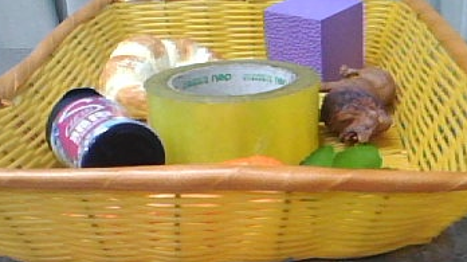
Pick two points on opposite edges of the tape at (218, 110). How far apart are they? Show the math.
True size ~ 10.1 cm
Edge pixels: (149, 111), (317, 111)
Size in the image = 317 - 149 = 168 px
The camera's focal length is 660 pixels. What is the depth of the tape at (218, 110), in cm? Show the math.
Depth = focal length * true size / size in the image = 660 * 10.1 / 168 = 39.7 cm
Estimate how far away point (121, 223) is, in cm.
28.1
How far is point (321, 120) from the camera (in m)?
0.459
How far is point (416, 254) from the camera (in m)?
0.324
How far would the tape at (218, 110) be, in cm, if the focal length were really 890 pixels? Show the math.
Depth = focal length * true size / size in the image = 890 * 10.1 / 168 = 53.5 cm
